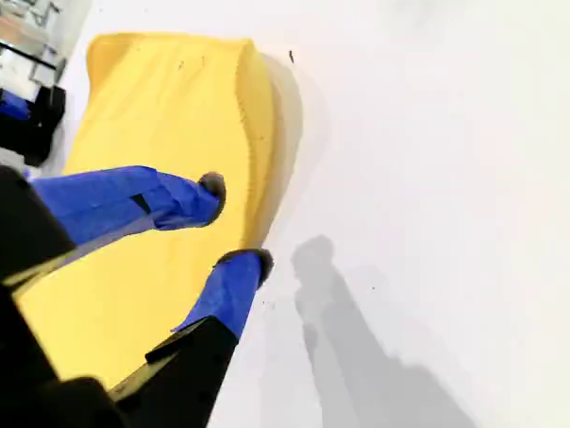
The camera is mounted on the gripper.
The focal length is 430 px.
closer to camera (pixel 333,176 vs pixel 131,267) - Pixel 333,176
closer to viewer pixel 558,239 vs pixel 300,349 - Pixel 558,239
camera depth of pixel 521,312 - 4 inches
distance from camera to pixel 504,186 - 5 inches
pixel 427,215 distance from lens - 5 inches
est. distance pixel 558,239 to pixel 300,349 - 4 inches
